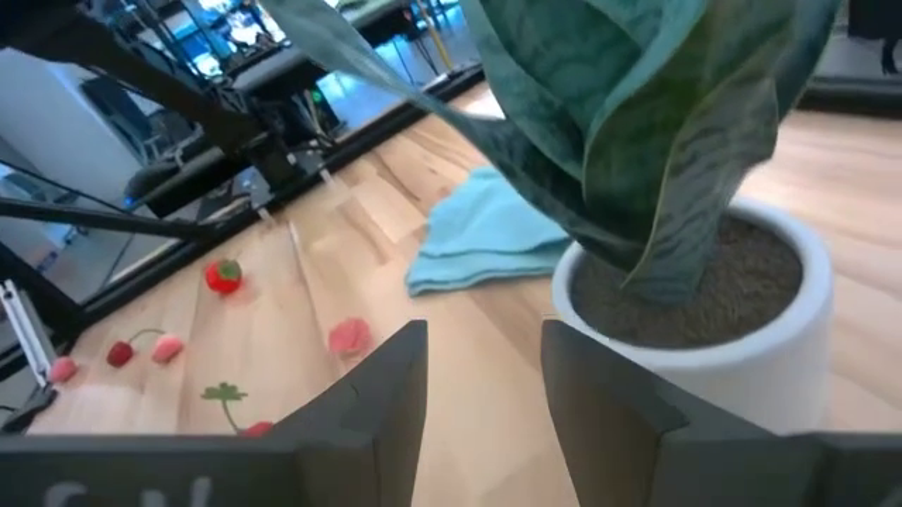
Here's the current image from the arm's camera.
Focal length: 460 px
Prompt: Relative to my gripper, is the potted plant on the left or the right?
Response: Right

Prompt: Determine the left-right offset of the light blue cloth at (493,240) from the fingertips.
Response: Right 0.026 m

Prompt: Robot, how far up or down in your own frame do you need to shift to line up with the potted plant?
Response: Up 0.055 m

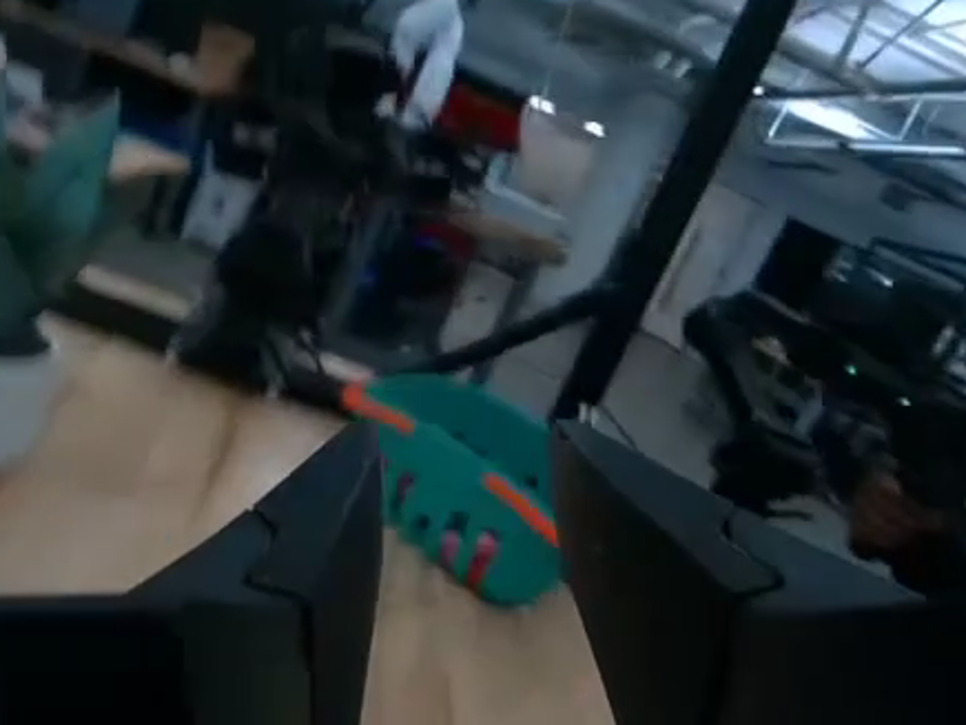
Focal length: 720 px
Prompt: Relative to my gripper, is the potted plant on the left or the right?
Response: Left

